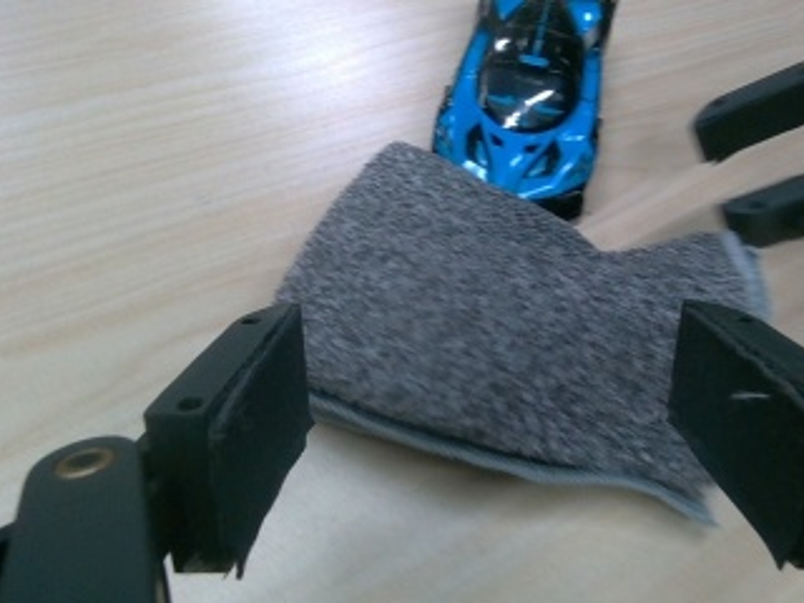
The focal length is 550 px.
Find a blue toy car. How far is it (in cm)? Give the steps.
Pixel: (516, 131)
Edge pixels: (457, 82), (597, 110)
Size in pixels = √((597 - 457)² + (110 - 82)²) = 143 px
Real size ≈ 6.0 cm
Distance = focal length · real size / size in pixels = 550 · 6.0 / 143 = 23.1 cm
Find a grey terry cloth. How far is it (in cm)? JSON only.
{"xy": [491, 330], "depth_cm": 17.8}
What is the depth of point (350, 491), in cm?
16.0
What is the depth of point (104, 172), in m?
0.217
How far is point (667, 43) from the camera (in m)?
0.306
